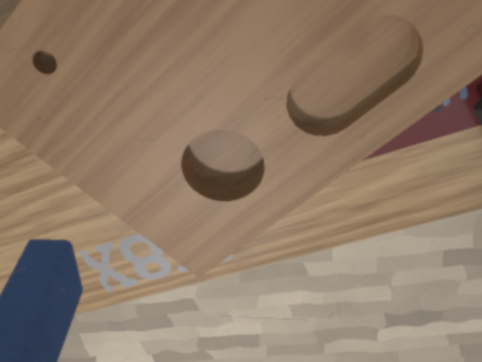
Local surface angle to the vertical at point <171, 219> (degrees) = 90
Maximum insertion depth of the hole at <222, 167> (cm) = 1
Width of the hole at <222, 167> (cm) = 3
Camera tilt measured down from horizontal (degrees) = 57
